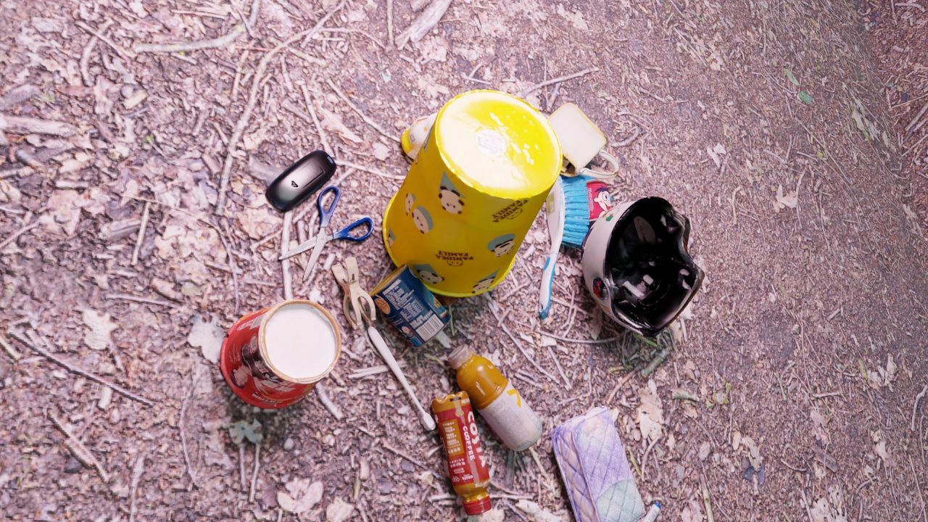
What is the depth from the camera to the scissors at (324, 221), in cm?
100.9
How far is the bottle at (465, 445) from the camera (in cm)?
99.1
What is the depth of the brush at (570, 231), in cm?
127.3
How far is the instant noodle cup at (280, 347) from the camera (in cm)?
85.8
